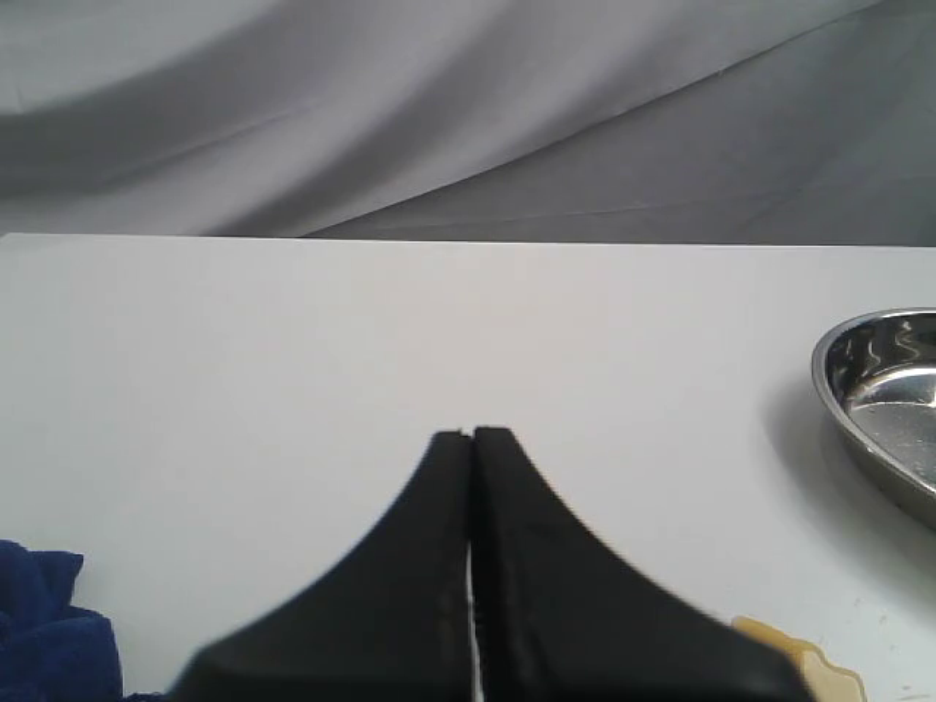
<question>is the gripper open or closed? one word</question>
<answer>Closed</answer>
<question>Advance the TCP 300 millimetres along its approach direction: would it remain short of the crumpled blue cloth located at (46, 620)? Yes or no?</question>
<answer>no</answer>
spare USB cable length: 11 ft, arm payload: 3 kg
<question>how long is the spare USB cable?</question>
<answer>11 ft</answer>
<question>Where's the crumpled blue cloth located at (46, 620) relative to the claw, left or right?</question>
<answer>left</answer>
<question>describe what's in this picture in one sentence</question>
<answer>A dark gripper over a white table with a shiny metal bowl at the right, crumpled blue fabric at the lower left, a tan piece of something at the lower right, and a grey curtain behind.</answer>
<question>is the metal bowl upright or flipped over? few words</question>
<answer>Upright</answer>
